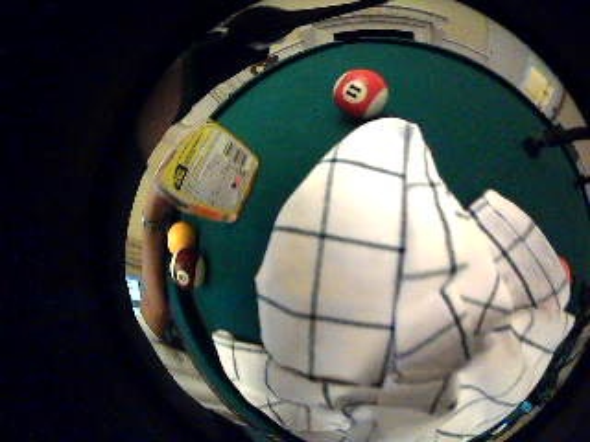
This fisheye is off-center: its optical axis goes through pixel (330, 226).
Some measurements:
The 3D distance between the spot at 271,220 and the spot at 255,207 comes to 3 centimeters.
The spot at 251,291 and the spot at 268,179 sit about 13 centimeters from each other.
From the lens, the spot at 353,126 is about 14 centimeters away.
